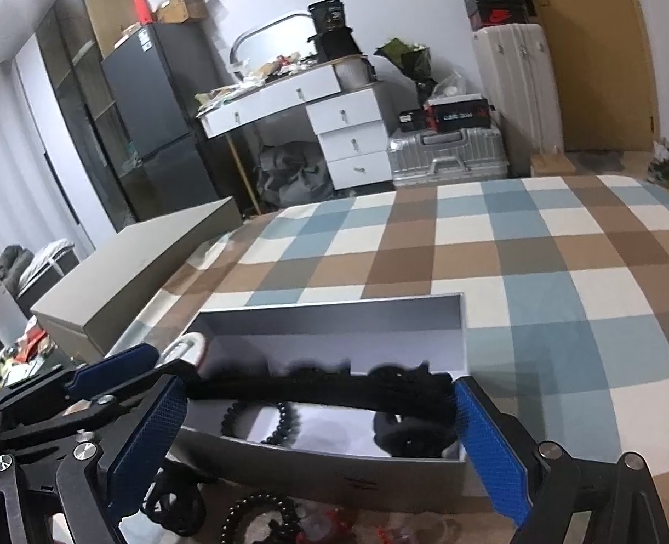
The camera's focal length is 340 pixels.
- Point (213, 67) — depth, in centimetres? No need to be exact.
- Point (213, 67) sits about 187 centimetres away.
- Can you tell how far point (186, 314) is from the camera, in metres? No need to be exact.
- Depth: 0.37 metres.
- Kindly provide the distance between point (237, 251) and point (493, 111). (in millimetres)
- I'd say 1314 millimetres.
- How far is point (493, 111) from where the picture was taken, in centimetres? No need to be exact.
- It's roughly 124 centimetres from the lens.
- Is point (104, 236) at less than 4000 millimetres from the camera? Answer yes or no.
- yes
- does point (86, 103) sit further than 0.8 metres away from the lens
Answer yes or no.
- yes
